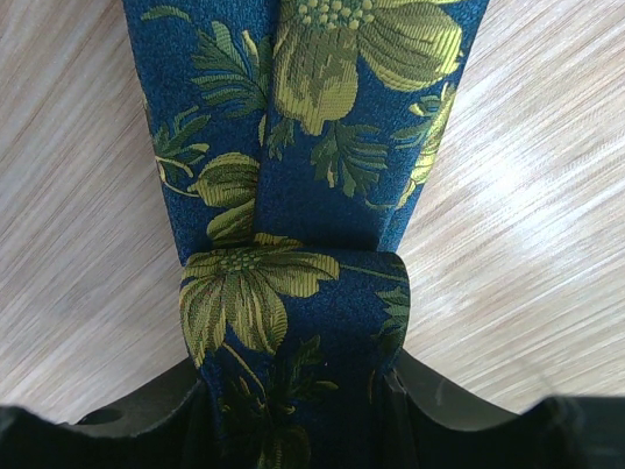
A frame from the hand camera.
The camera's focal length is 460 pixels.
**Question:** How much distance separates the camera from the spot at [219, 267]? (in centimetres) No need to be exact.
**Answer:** 10 cm

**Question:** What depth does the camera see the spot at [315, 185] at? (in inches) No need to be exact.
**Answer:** 4 in

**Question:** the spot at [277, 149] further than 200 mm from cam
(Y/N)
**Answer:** N

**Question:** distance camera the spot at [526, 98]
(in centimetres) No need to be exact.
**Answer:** 11 cm

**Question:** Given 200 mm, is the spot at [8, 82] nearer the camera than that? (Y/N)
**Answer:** Y

